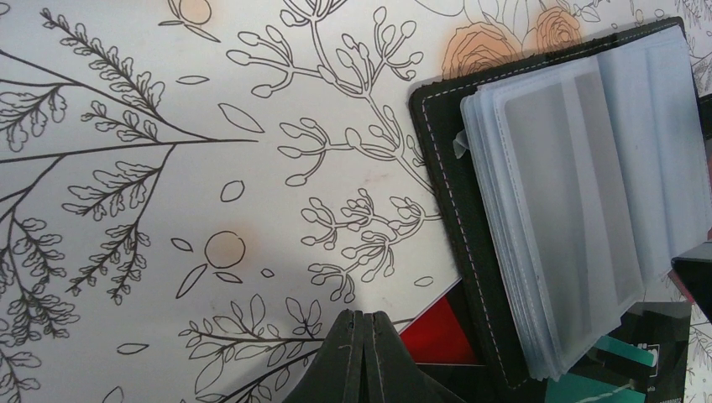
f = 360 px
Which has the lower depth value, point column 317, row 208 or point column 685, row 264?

point column 317, row 208

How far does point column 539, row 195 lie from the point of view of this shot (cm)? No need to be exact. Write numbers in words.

eleven centimetres

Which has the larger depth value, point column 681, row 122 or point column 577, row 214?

point column 681, row 122

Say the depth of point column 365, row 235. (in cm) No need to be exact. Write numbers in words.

ten centimetres

